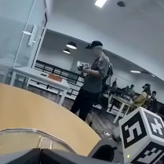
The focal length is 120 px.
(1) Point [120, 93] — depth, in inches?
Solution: 193.4in
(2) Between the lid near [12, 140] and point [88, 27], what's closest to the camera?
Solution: The lid near [12, 140]
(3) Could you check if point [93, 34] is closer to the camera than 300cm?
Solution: No
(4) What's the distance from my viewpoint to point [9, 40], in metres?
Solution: 1.344m
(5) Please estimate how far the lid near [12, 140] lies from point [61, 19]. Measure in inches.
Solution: 168.0in
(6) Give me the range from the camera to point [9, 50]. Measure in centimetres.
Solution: 143.1cm
